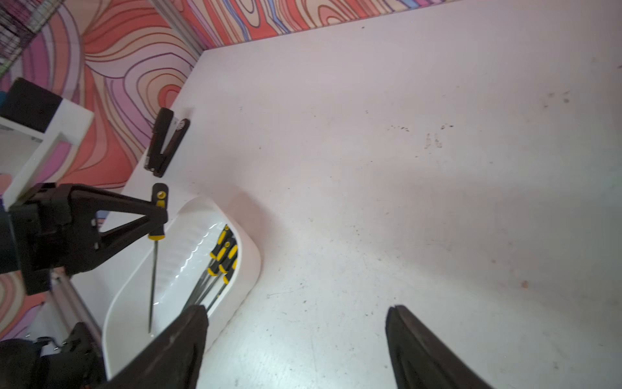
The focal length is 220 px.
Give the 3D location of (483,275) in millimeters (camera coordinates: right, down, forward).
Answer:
(181, 75, 215)

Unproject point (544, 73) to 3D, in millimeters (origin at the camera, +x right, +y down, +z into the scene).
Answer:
(295, -136, 262)

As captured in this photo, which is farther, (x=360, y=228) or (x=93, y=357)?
(x=93, y=357)

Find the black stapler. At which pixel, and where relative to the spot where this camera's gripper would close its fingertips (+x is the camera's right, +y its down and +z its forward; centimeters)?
(158, 137), offset (-34.5, -17.8, 43.4)

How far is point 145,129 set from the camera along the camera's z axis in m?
0.673

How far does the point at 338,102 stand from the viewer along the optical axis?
0.385m

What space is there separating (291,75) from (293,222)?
315 mm

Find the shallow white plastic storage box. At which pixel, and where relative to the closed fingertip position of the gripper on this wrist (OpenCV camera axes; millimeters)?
(250,265), offset (-66, 36, 189)

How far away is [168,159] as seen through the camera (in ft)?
1.772

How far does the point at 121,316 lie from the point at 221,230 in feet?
0.606

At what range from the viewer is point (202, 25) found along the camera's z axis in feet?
2.197

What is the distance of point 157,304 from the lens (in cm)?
37.8

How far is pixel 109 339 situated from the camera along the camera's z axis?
30.4cm

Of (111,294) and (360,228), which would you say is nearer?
(360,228)

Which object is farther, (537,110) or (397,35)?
(397,35)

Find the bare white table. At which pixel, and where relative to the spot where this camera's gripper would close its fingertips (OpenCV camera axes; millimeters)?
(403,168), offset (137, -83, 195)

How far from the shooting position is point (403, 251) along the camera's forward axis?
252 millimetres

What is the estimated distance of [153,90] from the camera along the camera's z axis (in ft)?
2.203

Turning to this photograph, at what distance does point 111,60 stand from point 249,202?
0.576m

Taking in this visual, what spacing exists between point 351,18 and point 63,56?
0.671 metres
